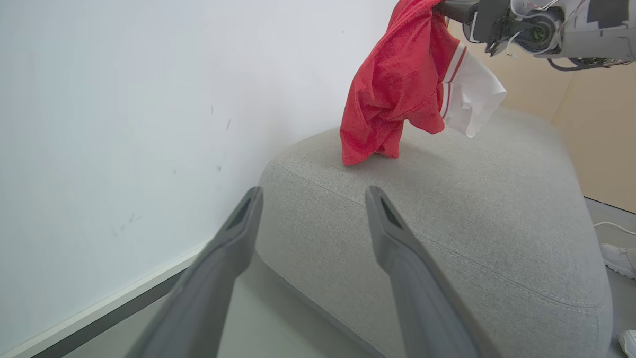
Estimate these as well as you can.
> Checking: how far is the point at [248, 279] from my camera right now?
approx. 0.594m
> Can you measure the point at [248, 279] to the seat near [476, 223]?
approx. 0.487m
> The point at [291, 73] — depth?
approx. 0.624m
> What margin of depth does the point at [279, 38] have over the point at [41, 320]?
approx. 0.181m
> Is the separation between the seat near [476, 223] and the camera under 0.2m? Answer yes or no.
no
